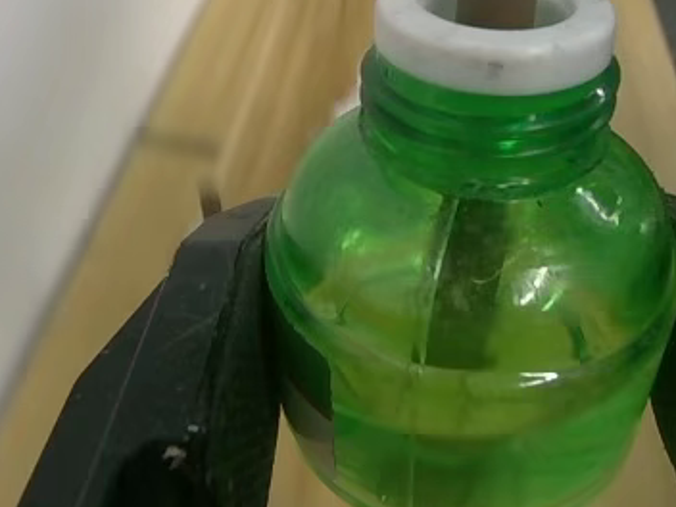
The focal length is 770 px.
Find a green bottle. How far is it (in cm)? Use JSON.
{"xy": [475, 264], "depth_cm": 6.9}
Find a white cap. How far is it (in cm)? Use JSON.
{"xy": [563, 52], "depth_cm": 6.3}
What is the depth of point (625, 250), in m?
0.072
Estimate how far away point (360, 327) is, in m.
0.070
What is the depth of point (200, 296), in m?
0.070
